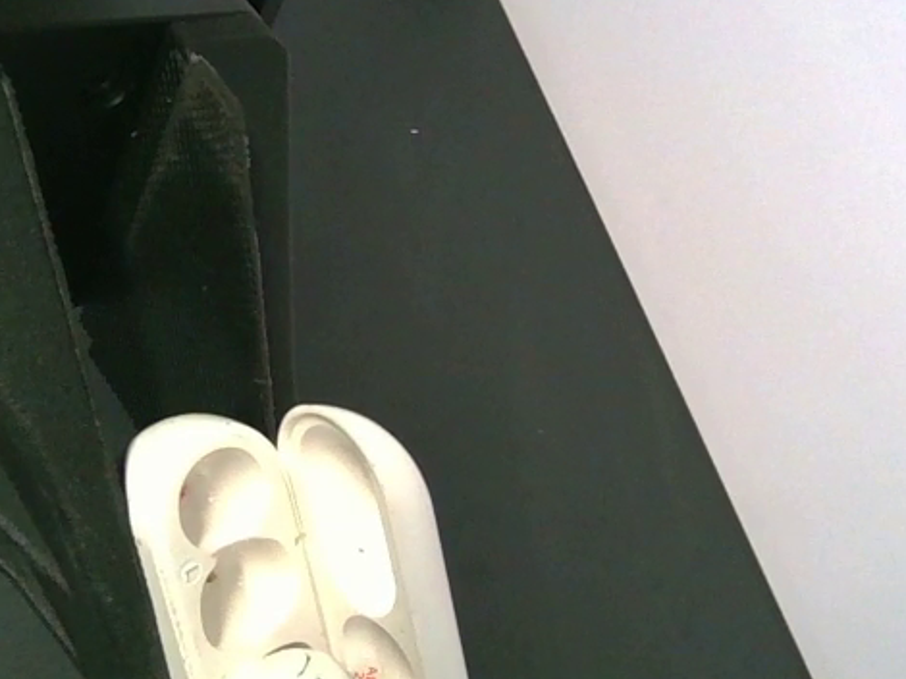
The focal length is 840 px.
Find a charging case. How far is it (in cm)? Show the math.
Pixel: (284, 527)
Endpoints: (158, 625), (448, 586)
Size in the image = √((448 - 158)² + (625 - 586)²) = 293 px
True size ≈ 4.1 cm
Distance from the camera = focal length × true size / size in the image = 840 × 4.1 / 293 = 11.8 cm
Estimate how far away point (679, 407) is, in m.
0.744
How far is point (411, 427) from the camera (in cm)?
57.2
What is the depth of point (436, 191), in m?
0.686
